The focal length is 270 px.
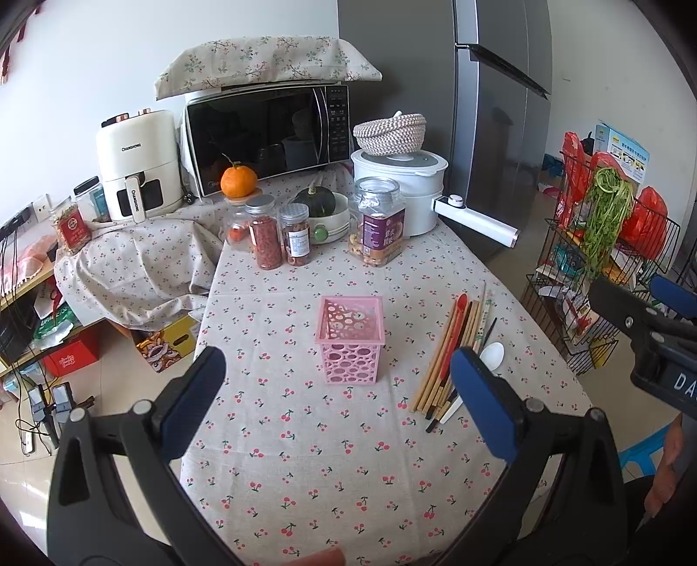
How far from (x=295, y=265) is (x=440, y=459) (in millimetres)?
444

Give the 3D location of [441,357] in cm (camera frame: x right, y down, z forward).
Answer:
(15.2, 12.2, 35.6)

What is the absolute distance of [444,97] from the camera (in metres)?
0.57

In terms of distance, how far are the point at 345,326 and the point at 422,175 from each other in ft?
1.16

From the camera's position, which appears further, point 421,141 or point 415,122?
point 421,141

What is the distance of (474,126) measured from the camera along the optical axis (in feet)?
1.80

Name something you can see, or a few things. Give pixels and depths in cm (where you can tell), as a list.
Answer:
- cherry-print tablecloth (322, 457): 25.8 cm
- microwave (266, 135): 60.0 cm
- pink perforated basket (350, 338)
- long handle (475, 220): 50.2 cm

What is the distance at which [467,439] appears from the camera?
0.25m

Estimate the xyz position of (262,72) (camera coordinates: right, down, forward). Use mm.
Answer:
(-173, -468, 478)

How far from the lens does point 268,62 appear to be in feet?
1.54

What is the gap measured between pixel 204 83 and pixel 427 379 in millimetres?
685

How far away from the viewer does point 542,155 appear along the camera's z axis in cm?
93.1

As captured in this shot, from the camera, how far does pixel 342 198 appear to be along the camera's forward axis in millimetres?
624

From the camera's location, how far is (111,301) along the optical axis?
0.53 metres

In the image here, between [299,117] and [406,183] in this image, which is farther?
[299,117]

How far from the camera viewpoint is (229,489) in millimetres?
215

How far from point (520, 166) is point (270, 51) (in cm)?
95.8

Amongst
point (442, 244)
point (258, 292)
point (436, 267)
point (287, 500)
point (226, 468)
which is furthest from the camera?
point (442, 244)
